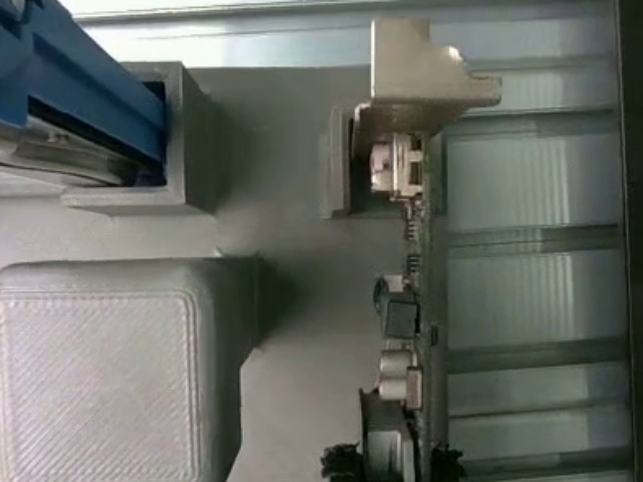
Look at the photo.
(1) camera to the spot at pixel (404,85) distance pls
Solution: 11.7 cm.
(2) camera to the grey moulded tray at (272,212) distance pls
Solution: 21.3 cm.
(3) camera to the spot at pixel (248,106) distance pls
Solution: 21.3 cm.
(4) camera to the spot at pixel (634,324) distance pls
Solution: 20.0 cm.
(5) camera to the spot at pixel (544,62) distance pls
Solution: 21.5 cm.
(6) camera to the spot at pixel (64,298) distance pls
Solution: 7.2 cm.
